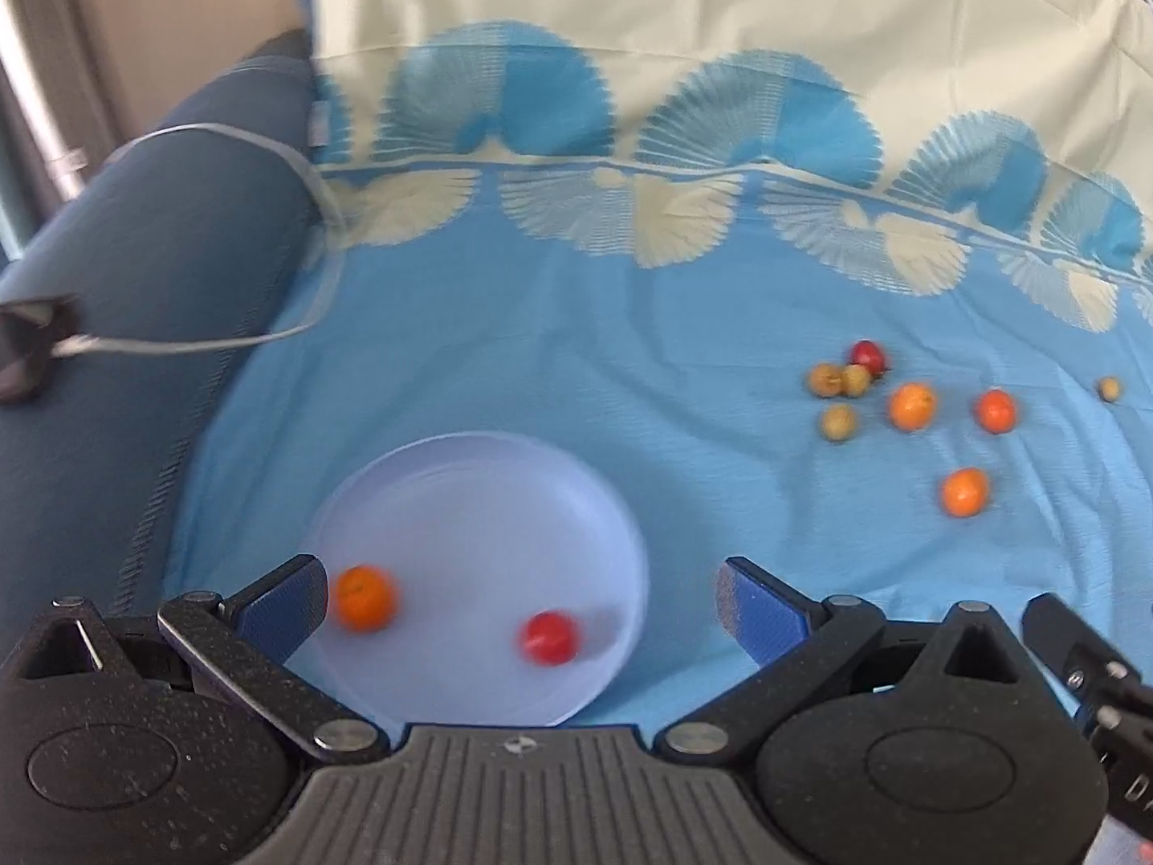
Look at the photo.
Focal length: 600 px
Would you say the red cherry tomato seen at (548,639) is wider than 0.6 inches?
Yep
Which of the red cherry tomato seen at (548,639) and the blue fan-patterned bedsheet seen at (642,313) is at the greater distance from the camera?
The blue fan-patterned bedsheet
